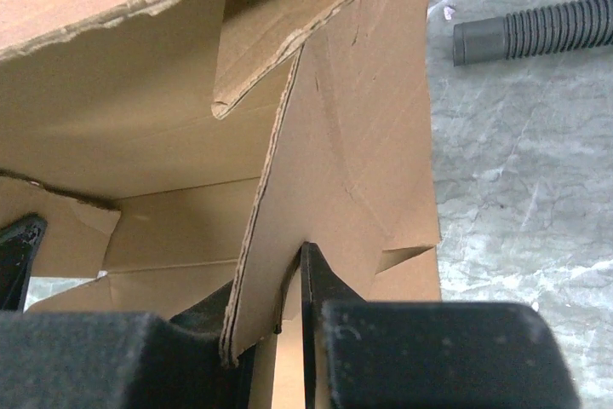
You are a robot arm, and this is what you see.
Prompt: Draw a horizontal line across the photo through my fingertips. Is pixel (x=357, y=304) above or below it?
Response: Below.

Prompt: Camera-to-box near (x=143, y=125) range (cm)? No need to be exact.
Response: 18 centimetres.

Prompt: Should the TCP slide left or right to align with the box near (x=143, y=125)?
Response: Left.

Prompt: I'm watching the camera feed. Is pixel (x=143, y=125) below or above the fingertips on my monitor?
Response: Above.

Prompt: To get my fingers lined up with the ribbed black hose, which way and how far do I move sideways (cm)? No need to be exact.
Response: Right 15 centimetres.

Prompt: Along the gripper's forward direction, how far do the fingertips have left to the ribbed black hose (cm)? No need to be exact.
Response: 11 centimetres.

